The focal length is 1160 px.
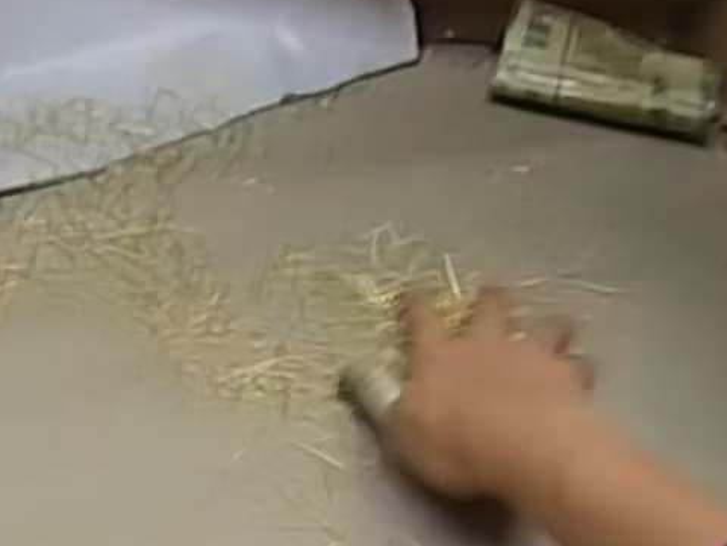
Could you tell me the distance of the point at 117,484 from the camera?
0.52m

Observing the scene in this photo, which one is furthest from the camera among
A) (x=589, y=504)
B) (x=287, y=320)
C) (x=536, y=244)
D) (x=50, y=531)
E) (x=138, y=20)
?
(x=138, y=20)

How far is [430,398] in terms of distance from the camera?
512 mm

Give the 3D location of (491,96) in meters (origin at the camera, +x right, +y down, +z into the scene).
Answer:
(0.087, -0.121, 0.798)

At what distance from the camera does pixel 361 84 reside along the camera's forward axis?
0.79 meters

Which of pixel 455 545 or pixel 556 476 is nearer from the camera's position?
pixel 556 476

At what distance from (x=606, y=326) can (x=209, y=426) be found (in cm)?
22.5

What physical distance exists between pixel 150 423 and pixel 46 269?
0.12 metres

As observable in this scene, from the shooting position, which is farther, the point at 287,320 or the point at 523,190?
the point at 523,190

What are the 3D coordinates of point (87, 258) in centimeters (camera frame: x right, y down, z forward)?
(-15.0, -0.8, 62.4)

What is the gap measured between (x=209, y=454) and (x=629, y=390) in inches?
8.50

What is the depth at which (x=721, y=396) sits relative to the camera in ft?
2.05

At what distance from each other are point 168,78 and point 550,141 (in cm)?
25.5

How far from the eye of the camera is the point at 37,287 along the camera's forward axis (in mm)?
603

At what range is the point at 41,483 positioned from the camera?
511 millimetres

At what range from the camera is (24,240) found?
62.6cm

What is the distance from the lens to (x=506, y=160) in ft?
2.47

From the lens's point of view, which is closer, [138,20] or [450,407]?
[450,407]

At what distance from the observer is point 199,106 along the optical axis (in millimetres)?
743

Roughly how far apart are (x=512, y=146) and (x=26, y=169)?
31.2 centimetres

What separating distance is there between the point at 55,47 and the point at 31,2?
33mm

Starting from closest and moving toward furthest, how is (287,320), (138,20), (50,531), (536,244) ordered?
(50,531) < (287,320) < (536,244) < (138,20)

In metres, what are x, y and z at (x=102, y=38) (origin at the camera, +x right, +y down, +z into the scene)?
(-0.171, -0.153, 0.746)
